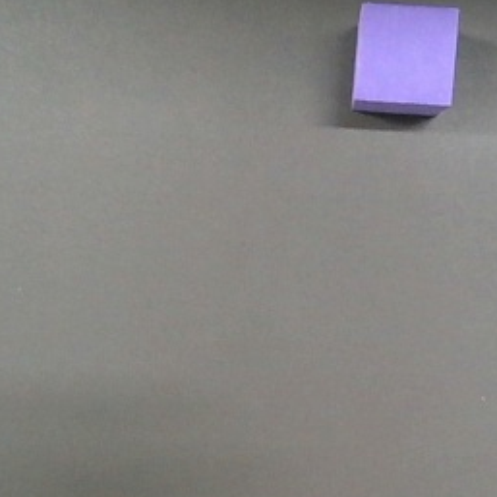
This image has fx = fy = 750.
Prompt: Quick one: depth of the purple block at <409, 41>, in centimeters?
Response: Roughly 46.8 centimeters from the viewpoint.

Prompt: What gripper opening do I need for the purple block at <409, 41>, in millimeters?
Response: I'd say 62 millimeters.

